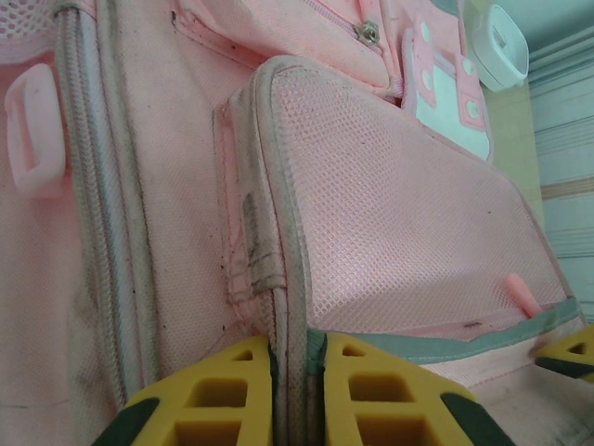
Q: Horizontally, is the gripper on the left of the pink plastic buckle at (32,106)?
A: no
Q: right or left: where does the bag at (293,200) have to go to get to the pink plastic buckle?
A: left
Q: Vertical direction only, in the image: which way is the bag at (293,200) from the pink plastic buckle, up or down?
A: down
